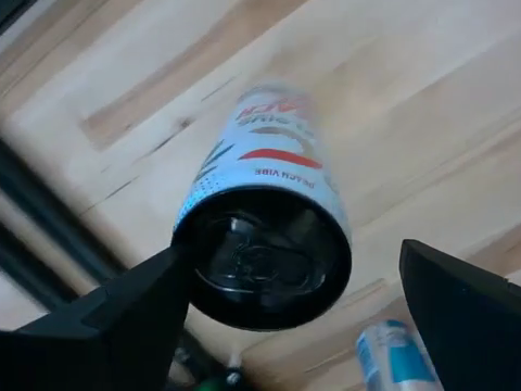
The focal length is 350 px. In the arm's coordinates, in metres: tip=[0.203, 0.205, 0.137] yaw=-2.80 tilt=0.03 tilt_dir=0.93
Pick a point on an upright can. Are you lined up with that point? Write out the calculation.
Upright can: pixel (262, 235)
Going straight down, the gripper lands at: (296, 260)
Gap right in the picture ≈ -0.010 m
Gap up in the picture ≈ 0.010 m
Picture right, in the arm's axes = (cos(yaw), sin(yaw)) = (cos(-2.80), sin(-2.80)) = (-0.942, -0.335)
Picture up, in the arm's axes = (-sin(yaw), cos(yaw)) = (0.335, -0.942)
Move = gap right × picture right + gap up × picture up = -0.010 × (-0.942, -0.335) + 0.010 × (0.335, -0.942) = (0.013, -0.006) m
Goal = tip + move = (0.203, 0.205) + (0.013, -0.006) = (0.216, 0.199) m
Length of the move = √(0.013² + (-0.006)²) = 0.014 m
Lined up (within 0.02 m)? 0.014 < 0.02, so yes
